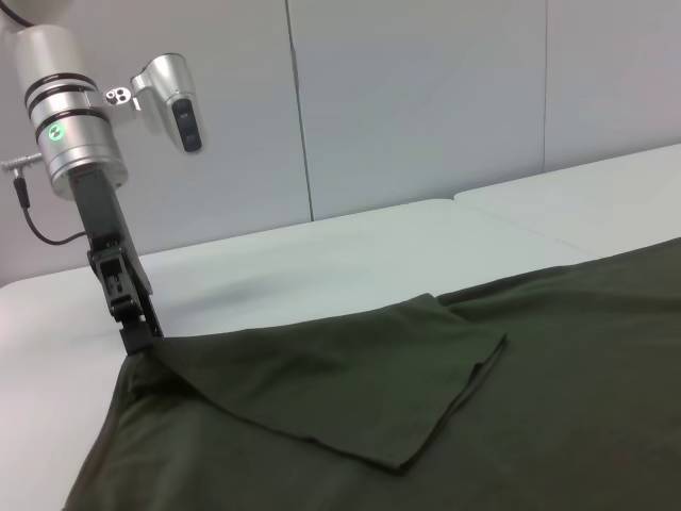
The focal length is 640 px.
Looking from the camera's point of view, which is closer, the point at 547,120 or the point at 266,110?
the point at 266,110

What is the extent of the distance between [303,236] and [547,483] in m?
0.56

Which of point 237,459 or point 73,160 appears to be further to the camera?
point 73,160

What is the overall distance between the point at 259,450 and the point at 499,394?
17.0cm

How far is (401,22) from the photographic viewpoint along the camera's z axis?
90.7cm

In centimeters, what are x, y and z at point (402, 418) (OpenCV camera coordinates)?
(3.8, 10.9, 43.5)

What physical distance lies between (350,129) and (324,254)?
0.23m

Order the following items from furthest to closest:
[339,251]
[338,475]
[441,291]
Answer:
[339,251], [441,291], [338,475]

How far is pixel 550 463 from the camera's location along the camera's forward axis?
0.38 meters

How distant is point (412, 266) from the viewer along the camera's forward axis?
73.3cm

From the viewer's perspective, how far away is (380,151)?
3.153 feet

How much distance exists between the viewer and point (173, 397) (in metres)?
0.48

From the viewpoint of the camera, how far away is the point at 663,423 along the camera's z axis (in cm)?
40.9

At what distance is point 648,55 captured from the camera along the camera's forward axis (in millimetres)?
1074

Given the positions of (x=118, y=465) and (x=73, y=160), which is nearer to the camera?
(x=118, y=465)

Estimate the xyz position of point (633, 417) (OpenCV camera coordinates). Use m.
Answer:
(0.184, 0.103, 0.417)

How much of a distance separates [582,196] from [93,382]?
68.8 centimetres

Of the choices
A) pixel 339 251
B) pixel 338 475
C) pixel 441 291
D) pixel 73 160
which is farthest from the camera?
pixel 339 251

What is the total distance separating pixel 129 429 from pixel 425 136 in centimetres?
66.5

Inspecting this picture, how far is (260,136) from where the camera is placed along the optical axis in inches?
34.90

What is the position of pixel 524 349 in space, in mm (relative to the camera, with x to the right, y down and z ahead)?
(140, 73, 512)

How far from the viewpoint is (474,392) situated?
460mm

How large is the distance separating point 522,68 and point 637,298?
53.6 centimetres
